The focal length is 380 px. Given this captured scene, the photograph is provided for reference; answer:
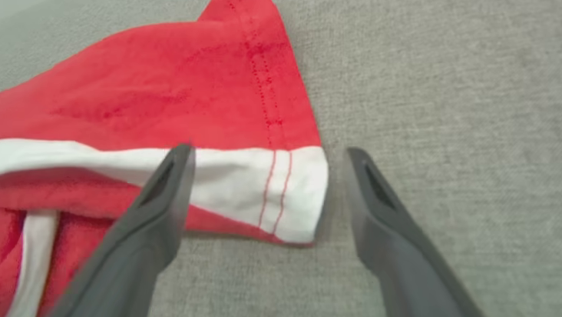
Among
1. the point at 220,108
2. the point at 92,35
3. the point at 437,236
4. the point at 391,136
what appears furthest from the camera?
the point at 92,35

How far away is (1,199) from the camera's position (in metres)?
0.136

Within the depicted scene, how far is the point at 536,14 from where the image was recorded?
0.134 m

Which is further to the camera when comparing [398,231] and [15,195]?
[15,195]

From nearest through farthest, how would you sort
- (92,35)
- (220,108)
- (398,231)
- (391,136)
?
(398,231) < (391,136) < (220,108) < (92,35)

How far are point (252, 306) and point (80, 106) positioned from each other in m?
0.114

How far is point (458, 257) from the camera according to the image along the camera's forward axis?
10.3 centimetres

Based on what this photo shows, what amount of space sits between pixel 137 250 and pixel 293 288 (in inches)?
2.22

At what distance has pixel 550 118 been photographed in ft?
0.367

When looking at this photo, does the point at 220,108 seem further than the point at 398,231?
Yes

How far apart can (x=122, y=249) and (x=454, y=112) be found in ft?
0.349

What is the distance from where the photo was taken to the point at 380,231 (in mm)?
79

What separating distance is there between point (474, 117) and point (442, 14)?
0.054 metres

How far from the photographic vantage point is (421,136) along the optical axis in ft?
0.406

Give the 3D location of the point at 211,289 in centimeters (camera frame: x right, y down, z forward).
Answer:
(-2.3, 4.3, 12.5)

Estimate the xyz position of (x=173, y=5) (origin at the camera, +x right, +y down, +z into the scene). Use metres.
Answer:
(-0.074, -0.105, 0.251)

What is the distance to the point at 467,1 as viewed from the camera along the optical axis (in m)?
0.149

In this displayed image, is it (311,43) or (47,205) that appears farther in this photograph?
(311,43)

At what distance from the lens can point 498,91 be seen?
122 mm

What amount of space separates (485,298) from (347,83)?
0.086 meters

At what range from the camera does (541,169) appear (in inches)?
4.17

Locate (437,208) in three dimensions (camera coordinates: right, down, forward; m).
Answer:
(0.045, 0.014, 0.111)
